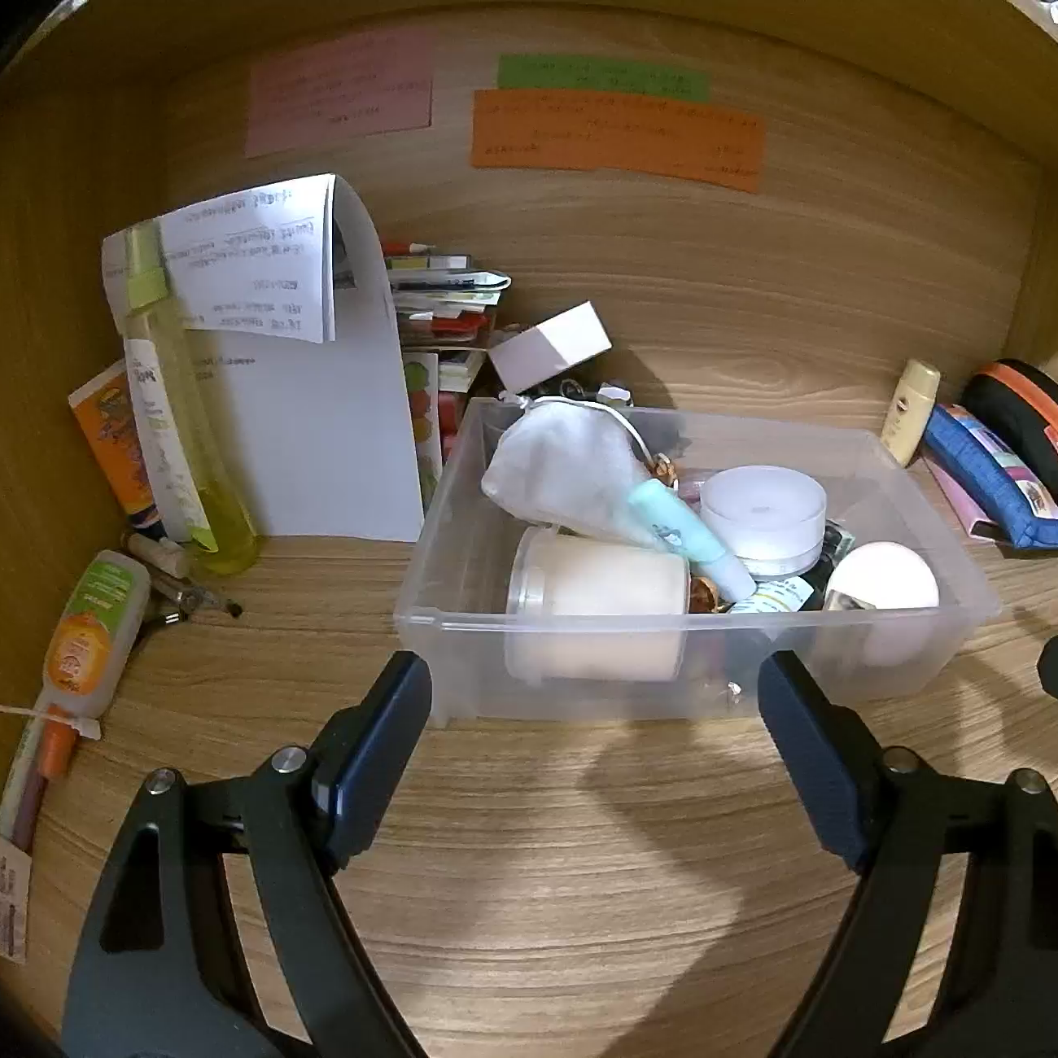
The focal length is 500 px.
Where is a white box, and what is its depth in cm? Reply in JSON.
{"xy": [551, 343], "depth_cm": 29.3}
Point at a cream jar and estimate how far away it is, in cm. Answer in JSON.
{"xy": [604, 599], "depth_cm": 18.3}
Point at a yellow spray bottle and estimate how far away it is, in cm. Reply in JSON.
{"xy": [181, 424], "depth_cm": 19.7}
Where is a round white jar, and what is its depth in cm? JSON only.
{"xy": [764, 509], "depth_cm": 22.7}
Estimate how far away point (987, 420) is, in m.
0.35
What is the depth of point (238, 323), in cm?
17.5
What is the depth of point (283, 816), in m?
0.06
